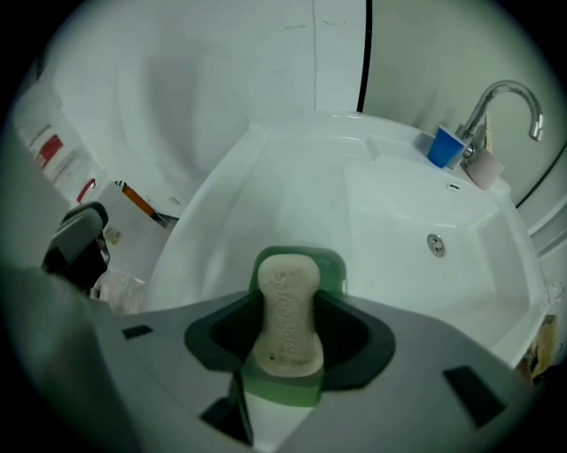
Distance between the surface at x=211, y=177 and the surface at x=169, y=158 please
A: 949mm B: 198mm C: 334mm D: 563mm
D
Distance between the surface at x=330, y=164 and the surface at x=200, y=195 please
A: 218mm B: 141mm
A
Distance between the surface at x=220, y=168 and the surface at x=357, y=125 please
A: 151mm B: 302mm C: 76mm D: 38mm
B
